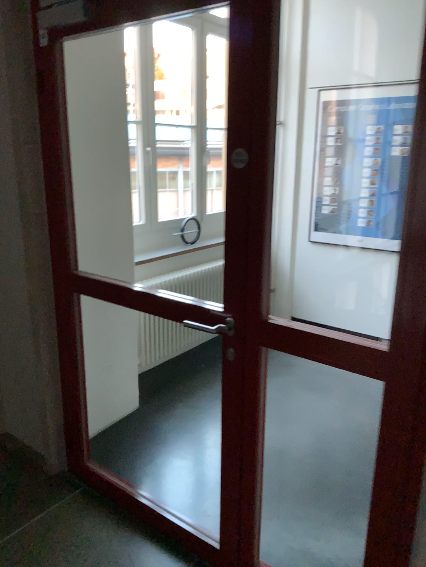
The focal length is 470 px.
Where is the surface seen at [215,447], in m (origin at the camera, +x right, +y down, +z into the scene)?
(0.02, 0.96, 2.67)

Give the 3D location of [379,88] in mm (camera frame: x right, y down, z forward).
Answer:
(1309, -1479, 3703)

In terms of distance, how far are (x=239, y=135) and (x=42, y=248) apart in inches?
46.6

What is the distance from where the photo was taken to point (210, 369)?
367cm

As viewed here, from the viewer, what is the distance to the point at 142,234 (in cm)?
354

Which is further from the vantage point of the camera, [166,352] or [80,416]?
[166,352]

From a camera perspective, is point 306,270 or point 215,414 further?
point 306,270

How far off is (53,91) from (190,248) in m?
2.15

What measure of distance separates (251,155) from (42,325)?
55.9 inches

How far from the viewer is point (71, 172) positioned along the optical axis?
2307mm

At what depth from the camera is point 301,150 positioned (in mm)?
4188

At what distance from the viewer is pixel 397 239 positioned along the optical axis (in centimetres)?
380

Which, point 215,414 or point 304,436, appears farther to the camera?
point 215,414

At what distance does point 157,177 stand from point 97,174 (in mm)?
1201

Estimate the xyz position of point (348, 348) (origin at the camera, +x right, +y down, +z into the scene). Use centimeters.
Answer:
(40, 21, 139)

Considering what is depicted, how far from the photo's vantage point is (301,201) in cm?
428

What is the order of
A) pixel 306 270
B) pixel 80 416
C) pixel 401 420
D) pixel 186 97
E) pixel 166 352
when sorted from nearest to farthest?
pixel 401 420 < pixel 80 416 < pixel 166 352 < pixel 186 97 < pixel 306 270

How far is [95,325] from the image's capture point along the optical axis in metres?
2.67

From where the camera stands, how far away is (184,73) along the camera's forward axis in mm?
3773

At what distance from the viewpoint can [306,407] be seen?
3.09 m

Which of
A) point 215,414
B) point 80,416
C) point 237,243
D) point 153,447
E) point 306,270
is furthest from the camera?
point 306,270

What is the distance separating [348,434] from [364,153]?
2.25 m

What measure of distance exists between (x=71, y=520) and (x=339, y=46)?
380 cm
